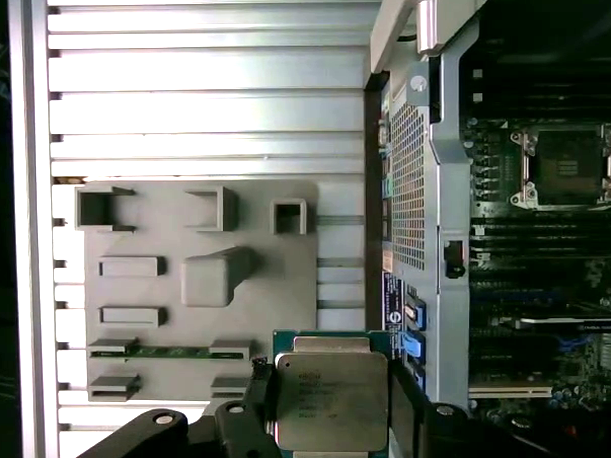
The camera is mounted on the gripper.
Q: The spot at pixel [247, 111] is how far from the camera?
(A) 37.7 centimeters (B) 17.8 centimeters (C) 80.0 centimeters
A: (A)
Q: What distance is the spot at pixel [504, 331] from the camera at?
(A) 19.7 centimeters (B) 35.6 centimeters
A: (B)
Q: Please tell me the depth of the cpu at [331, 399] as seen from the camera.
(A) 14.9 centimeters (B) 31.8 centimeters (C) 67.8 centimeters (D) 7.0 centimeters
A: (A)
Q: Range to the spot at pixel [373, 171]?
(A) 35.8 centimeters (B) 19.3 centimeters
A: (A)
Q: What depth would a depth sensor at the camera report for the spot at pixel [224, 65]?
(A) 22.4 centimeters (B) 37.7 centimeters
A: (B)
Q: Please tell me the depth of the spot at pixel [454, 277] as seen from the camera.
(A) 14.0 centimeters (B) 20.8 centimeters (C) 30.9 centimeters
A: (B)
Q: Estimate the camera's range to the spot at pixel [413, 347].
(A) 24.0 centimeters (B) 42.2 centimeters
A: (A)
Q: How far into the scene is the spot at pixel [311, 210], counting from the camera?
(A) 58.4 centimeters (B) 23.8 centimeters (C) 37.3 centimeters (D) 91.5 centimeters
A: (C)
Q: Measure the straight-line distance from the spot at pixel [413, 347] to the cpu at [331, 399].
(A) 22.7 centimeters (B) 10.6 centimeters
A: (B)
